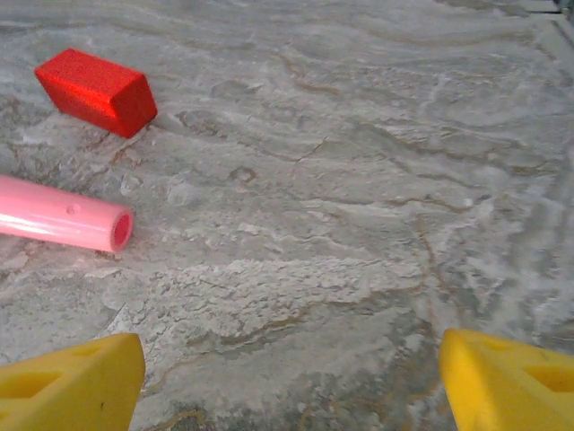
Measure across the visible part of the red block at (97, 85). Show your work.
Real size: about 3.8 cm
Edges: (84, 119), (108, 61)
Size in pixels = sqrt((108 - 84)^2 + (119 - 61)^2) = 63 px
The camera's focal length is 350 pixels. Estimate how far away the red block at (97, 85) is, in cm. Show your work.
Distance = focal length * real size / size in pixels = 350 * 3.8 / 63 = 21.1 cm
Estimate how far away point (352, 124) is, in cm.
22.4
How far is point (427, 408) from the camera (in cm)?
13.3
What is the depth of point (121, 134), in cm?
21.0
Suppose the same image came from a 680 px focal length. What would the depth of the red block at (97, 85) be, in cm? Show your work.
Distance = focal length * real size / size in pixels = 680 * 3.8 / 63 = 41.0 cm
